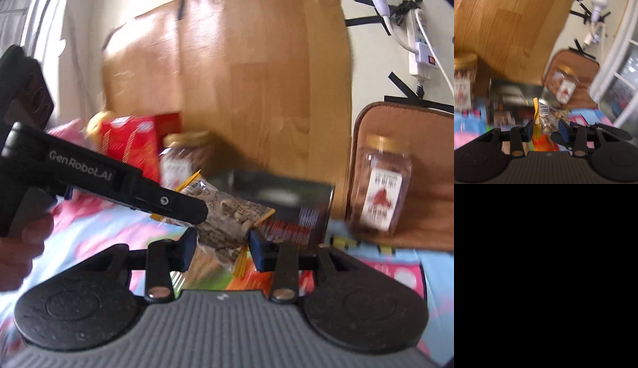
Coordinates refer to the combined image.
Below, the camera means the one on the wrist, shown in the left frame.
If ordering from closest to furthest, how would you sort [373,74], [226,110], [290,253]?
[290,253] → [373,74] → [226,110]

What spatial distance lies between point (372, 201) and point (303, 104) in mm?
226

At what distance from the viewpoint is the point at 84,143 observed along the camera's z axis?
461 mm

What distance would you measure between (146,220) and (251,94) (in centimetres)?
33.1

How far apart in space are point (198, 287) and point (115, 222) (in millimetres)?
243

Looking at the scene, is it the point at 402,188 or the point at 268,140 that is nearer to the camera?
the point at 402,188

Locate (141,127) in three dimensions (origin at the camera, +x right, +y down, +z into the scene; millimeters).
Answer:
(-167, -114, 407)

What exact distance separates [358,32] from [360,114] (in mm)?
175

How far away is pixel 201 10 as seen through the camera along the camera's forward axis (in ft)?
1.272

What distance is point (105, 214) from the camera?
0.391 metres

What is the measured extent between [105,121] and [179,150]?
24.4 centimetres

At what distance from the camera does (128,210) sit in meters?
0.409

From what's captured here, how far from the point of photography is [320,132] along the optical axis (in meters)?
0.385

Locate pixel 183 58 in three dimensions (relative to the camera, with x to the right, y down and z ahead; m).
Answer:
(-0.098, -0.310, 0.456)

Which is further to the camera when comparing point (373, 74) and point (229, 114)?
point (229, 114)

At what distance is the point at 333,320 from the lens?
0.133 feet

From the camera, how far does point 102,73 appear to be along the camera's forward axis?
589mm

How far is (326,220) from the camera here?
0.230 meters

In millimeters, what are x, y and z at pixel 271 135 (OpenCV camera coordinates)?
(104, -100, 433)

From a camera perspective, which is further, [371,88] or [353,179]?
[353,179]

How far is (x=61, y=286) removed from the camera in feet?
0.154

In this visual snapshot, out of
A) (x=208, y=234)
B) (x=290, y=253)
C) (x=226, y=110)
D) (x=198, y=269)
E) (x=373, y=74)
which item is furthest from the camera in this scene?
(x=226, y=110)

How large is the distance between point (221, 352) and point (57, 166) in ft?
0.330
